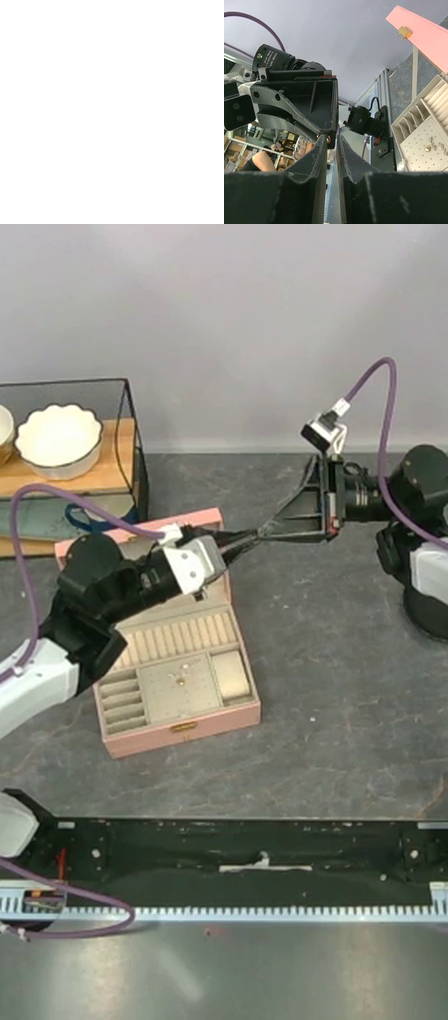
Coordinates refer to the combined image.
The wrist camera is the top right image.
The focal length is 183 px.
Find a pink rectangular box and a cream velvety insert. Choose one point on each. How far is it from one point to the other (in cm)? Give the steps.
Pink rectangular box: at (438, 44), depth: about 16.7 cm
Cream velvety insert: at (419, 135), depth: about 37.7 cm
Difference across the image: about 13.7 cm
Depth difference = 37.7 - 16.7 = 21.0 cm
Straight-line distance = sqrt(difference across the image^2 + depth difference^2) = sqrt(13.7^2 + 21.0^2) = 25.1 cm
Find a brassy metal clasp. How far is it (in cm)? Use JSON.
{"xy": [403, 32], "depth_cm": 22.8}
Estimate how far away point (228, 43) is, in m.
0.816
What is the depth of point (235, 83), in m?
0.233
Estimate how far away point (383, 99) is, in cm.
74.0
